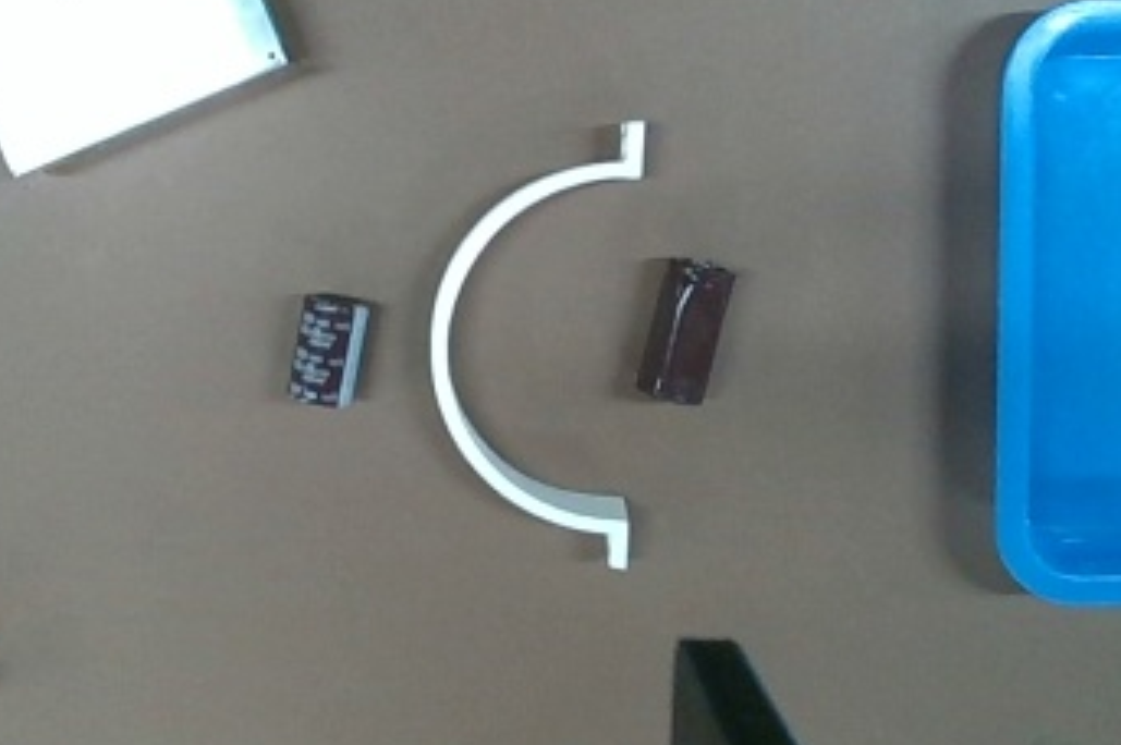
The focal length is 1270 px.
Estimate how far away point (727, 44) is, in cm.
56.7
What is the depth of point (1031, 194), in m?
0.534
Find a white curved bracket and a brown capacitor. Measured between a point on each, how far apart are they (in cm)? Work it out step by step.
White curved bracket: pixel (583, 511), depth ≈ 56.7 cm
Brown capacitor: pixel (701, 289), depth ≈ 55.2 cm
Offset in the image plane ≈ 11.1 cm
Depth offset = 56.7 − 55.2 = 1.5 cm
Straight-line distance = √(offset in the image plane² + depth offset²) = √(11.1² + 1.5²) = 11.2 cm
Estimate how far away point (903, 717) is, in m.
0.593
